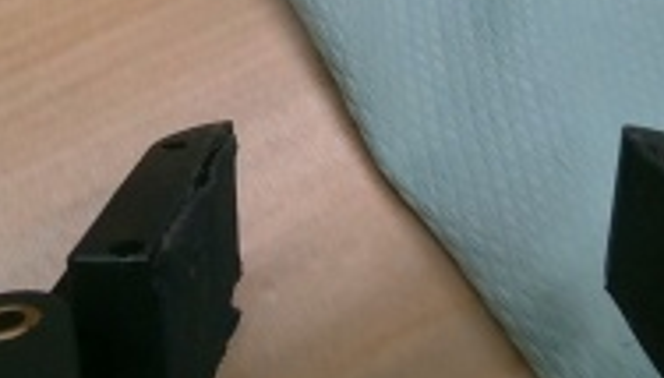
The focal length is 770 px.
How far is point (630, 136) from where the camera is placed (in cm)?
9.1

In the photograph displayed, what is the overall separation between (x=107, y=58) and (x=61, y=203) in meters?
0.03

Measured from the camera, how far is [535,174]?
0.13 metres

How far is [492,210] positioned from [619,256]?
1.34 inches

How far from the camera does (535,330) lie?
0.387 ft

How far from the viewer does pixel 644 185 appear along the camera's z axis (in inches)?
3.46

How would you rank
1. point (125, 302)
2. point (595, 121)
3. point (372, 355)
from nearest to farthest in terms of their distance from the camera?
point (125, 302) < point (372, 355) < point (595, 121)

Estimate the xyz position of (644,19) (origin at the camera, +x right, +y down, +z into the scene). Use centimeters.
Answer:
(6.2, -3.4, 14.9)

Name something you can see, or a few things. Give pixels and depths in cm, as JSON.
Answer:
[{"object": "cloth", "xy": [658, 19], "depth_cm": 14.9}]

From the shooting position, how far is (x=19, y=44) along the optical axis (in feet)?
0.41

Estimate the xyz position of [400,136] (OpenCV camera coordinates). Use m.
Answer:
(0.012, -0.009, 0.130)

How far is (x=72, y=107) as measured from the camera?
12.4 cm

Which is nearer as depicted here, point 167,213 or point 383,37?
point 167,213

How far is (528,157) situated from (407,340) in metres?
0.04

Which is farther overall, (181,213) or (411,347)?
(411,347)

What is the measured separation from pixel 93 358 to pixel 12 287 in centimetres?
4.7

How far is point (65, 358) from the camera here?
0.06m

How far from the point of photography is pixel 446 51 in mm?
139
